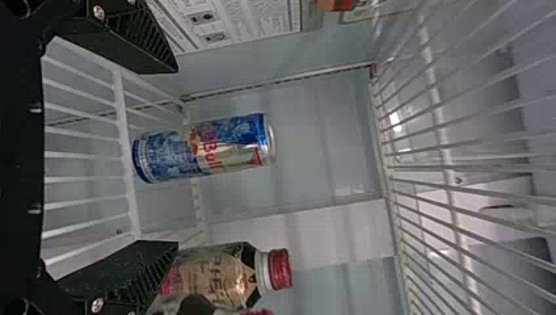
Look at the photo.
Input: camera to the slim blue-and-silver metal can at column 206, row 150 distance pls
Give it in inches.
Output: About 10.4 in from the camera.
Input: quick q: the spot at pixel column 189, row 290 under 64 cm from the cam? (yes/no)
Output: Yes.
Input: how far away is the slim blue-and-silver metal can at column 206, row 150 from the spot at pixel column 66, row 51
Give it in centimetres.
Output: Straight line: 13.2 cm.
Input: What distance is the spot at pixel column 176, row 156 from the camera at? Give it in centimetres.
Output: 26.6 cm, roughly.
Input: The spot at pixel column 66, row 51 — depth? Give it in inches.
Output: The camera is 8.6 in from the spot at pixel column 66, row 51.
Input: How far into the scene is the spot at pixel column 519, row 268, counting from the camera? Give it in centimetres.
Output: 39.2 cm.
